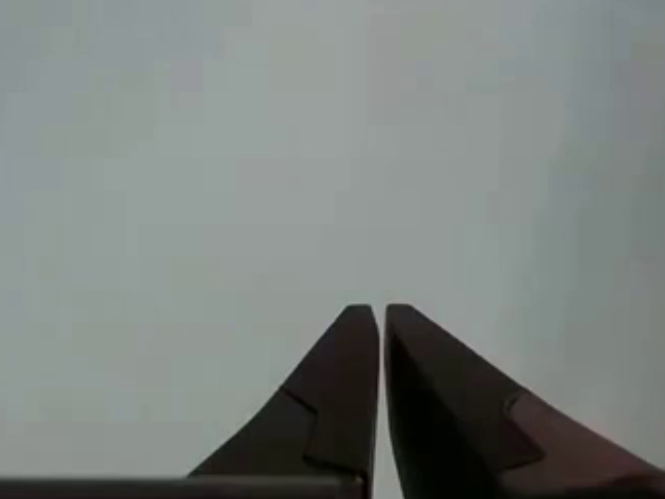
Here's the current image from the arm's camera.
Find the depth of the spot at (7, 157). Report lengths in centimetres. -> 24 centimetres
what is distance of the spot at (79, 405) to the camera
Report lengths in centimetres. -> 21 centimetres
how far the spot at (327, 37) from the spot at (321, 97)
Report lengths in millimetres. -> 33 millimetres
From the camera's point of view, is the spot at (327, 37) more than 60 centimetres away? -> no
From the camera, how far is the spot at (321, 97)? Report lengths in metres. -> 0.29 metres
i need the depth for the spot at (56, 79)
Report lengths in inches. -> 10 inches
